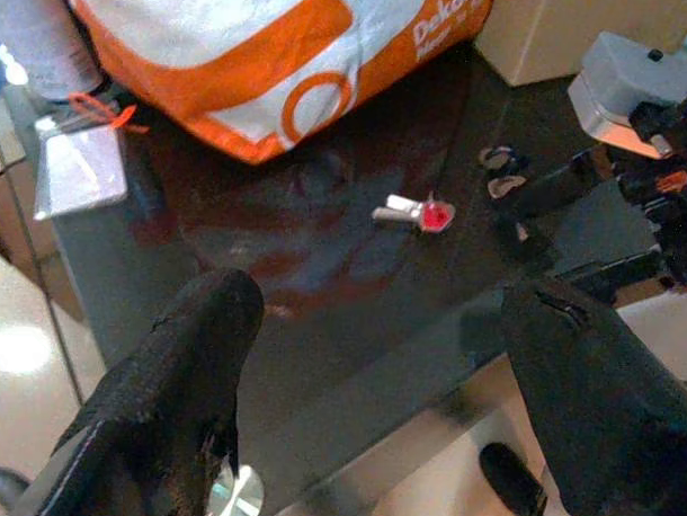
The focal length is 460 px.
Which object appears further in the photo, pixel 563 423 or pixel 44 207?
pixel 44 207

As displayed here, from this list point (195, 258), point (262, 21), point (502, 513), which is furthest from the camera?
point (502, 513)

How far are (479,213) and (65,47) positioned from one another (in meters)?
0.331

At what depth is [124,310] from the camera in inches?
11.36

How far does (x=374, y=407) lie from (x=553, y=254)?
0.160 metres

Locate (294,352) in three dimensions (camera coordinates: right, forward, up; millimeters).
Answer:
(-30, 275, -58)

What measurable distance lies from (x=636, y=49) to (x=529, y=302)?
0.747 feet

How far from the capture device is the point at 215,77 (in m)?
0.280

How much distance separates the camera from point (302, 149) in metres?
0.356

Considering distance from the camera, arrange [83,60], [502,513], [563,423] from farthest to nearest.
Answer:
[502,513]
[83,60]
[563,423]

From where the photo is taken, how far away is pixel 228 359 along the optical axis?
83 mm

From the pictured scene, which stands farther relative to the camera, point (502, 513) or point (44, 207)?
point (502, 513)

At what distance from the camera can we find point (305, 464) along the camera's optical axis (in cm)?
24.5

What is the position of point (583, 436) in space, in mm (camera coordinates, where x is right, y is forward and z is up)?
(37, 70, -28)

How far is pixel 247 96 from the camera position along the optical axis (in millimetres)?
295

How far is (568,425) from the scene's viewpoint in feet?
0.244

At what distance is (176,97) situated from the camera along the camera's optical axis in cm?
29.3

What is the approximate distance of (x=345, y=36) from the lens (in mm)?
296

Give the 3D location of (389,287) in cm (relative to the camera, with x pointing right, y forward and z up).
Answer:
(2.9, 29.5, -2.0)

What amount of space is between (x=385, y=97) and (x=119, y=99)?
0.724 ft

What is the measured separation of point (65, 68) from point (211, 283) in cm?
35.5
